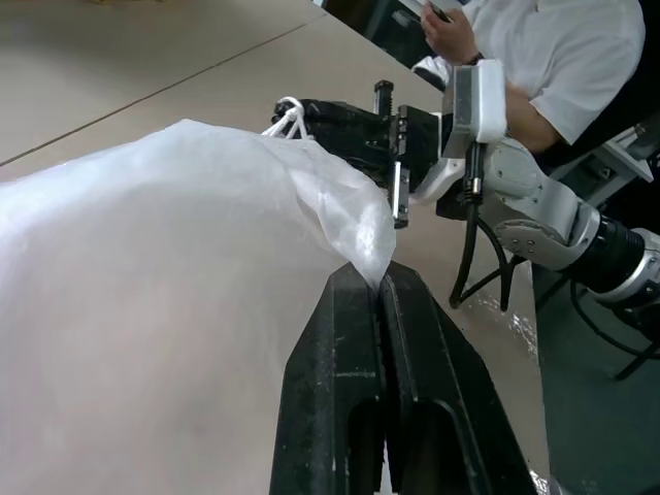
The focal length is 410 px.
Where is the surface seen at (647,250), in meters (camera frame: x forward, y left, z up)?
(0.296, -0.235, -0.001)

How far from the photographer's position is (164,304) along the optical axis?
0.18 metres

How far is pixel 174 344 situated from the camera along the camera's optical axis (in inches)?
7.13

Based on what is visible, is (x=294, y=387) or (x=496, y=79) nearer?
(x=294, y=387)

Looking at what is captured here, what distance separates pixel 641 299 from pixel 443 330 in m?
0.32

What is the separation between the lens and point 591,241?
288 mm

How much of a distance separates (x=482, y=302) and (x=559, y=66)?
32.33 inches

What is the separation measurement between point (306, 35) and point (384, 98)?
354 millimetres

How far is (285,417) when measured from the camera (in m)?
0.06

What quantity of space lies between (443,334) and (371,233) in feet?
0.10

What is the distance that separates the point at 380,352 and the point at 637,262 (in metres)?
0.32

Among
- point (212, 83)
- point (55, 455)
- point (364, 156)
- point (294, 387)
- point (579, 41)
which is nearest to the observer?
point (294, 387)

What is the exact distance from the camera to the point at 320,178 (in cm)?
11.0

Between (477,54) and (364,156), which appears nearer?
(364,156)

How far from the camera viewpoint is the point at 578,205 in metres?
0.29

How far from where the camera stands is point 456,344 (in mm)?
65

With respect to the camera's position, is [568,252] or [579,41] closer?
[568,252]

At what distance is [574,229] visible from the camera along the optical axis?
29.0cm

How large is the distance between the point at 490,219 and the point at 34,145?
11.79 inches

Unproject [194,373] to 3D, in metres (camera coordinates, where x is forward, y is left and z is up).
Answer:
(0.183, 0.061, -0.057)

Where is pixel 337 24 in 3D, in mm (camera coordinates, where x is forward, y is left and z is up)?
(639, -14, 355)

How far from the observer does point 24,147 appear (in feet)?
0.78

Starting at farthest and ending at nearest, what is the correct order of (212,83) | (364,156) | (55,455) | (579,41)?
1. (579,41)
2. (212,83)
3. (364,156)
4. (55,455)
